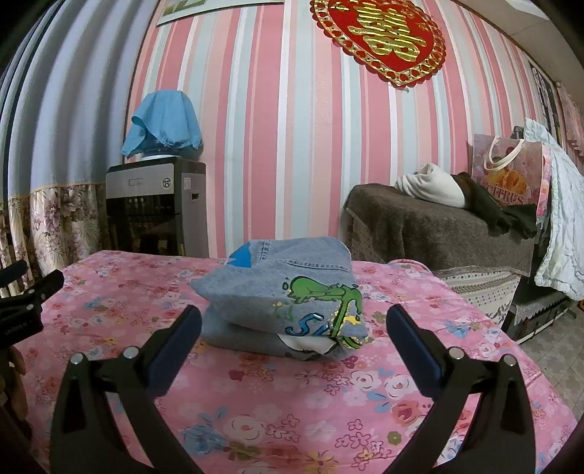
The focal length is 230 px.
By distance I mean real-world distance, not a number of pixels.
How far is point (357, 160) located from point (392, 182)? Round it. about 20 cm
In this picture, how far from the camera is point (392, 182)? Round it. about 98 cm
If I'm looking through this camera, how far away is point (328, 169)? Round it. about 97 cm
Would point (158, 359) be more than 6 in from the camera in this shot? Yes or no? no
